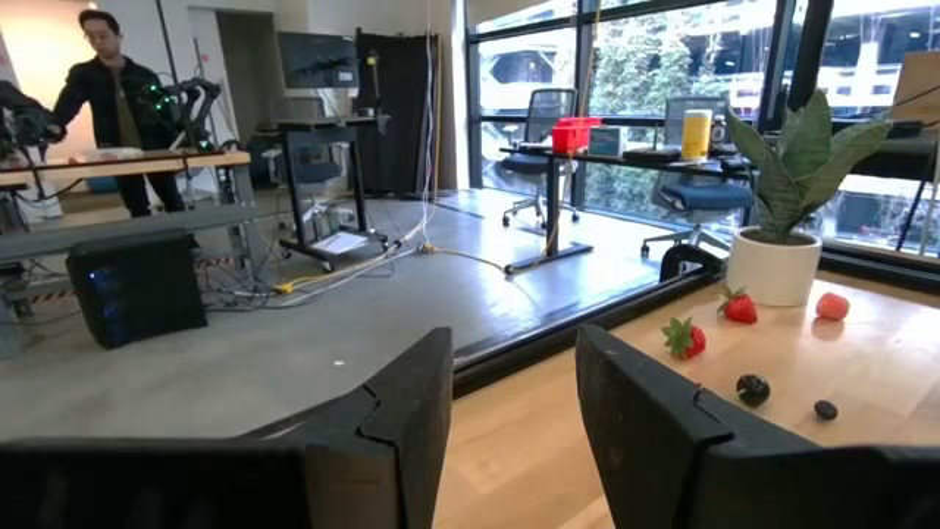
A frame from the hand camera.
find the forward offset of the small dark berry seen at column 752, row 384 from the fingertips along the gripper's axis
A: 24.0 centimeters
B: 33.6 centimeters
A: 24.0 centimeters
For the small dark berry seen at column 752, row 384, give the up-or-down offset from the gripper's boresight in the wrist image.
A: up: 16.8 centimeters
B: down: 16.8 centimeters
B: down: 16.8 centimeters
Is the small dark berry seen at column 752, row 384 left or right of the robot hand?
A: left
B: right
B: right
